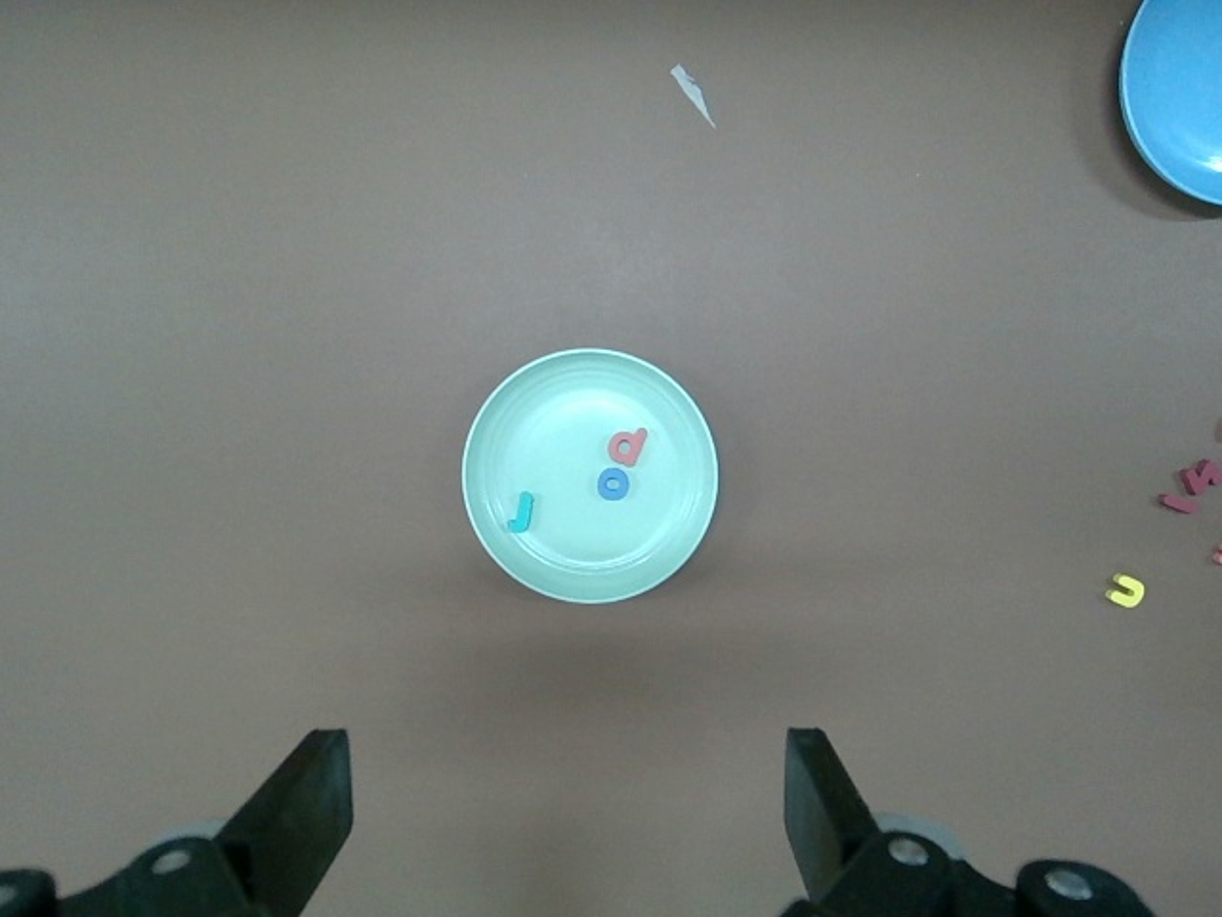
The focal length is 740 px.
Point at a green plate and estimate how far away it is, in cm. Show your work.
Pixel: (587, 524)
Endpoints: (463, 476), (716, 476)
Apparent size = 716 − 463 = 253 px
Actual size ≈ 19.6 cm
Depth = focal length × actual size ÷ apparent size = 740 × 19.6 ÷ 253 = 57.3 cm
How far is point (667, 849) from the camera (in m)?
0.624
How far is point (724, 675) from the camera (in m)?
0.608
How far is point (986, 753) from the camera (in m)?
0.611
